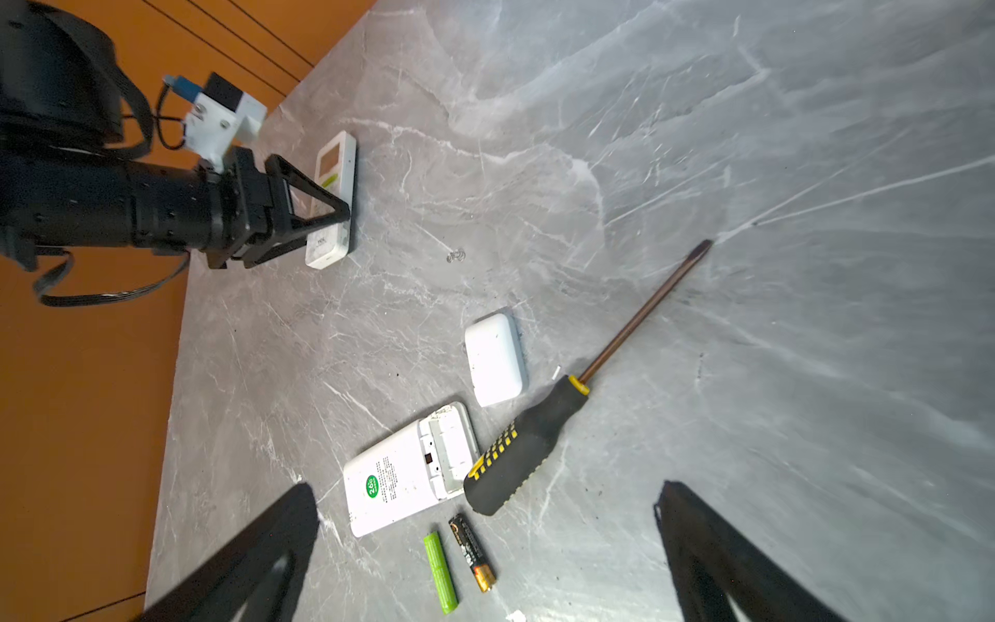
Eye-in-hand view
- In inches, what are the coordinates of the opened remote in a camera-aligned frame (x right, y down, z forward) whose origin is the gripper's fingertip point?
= (-2.4, 2.7, 6.1)
